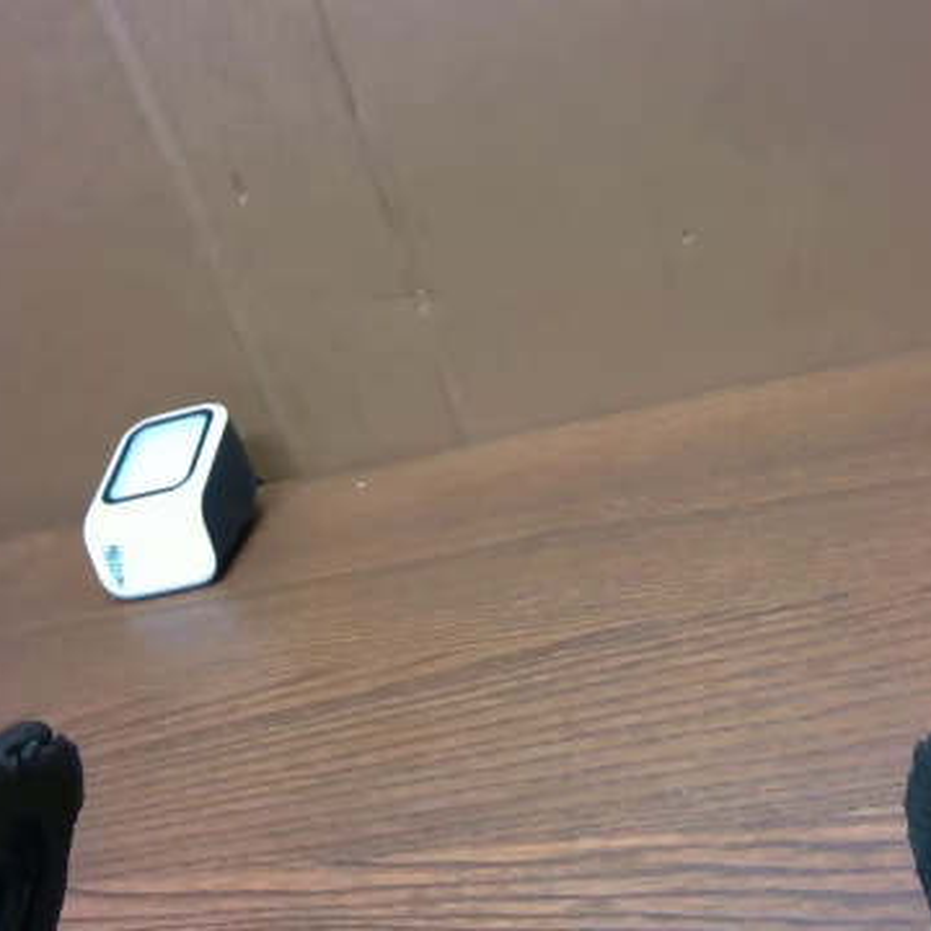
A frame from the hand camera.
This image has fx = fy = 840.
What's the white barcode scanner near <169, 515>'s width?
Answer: About 4.6 inches across.
